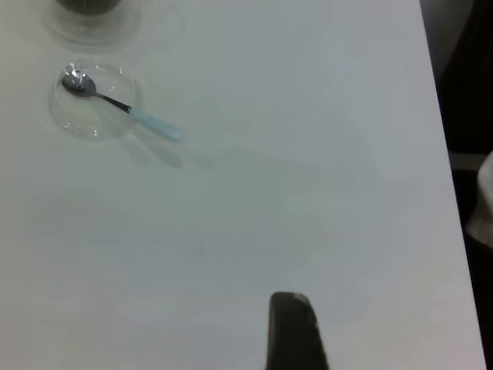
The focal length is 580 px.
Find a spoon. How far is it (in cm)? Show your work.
Pixel: (77, 83)
Opposite edges: (65, 75), (175, 141)
Apparent span = √((175 - 65)² + (141 - 75)²) = 128 px
True span ≈ 12.4 cm
Depth = focal length · true span / apparent span = 580 · 12.4 / 128 = 56.2 cm
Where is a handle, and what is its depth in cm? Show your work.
Pixel: (168, 131)
Opposite edges: (129, 111), (182, 138)
Apparent span = √((182 - 129)² + (138 - 111)²) = 59 px
True span ≈ 5.7 cm
Depth = focal length · true span / apparent span = 580 · 5.7 / 59 = 56.0 cm
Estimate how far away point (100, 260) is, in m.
0.482
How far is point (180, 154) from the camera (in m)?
0.540
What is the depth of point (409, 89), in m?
0.605
